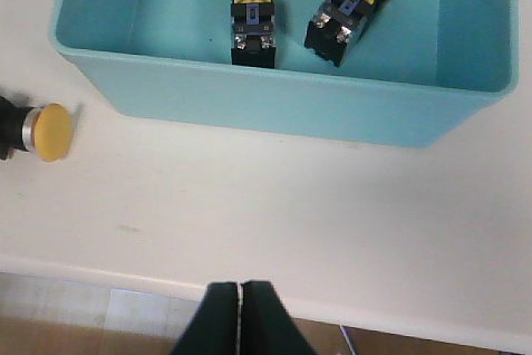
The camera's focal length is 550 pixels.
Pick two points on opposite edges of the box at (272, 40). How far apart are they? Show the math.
Actual span ≈ 23.8 cm
Edges: (51, 40), (515, 40)
Span in pixels = 515 − 51 = 464 px
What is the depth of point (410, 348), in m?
1.083
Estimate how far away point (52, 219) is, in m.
0.371
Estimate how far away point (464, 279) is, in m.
0.355
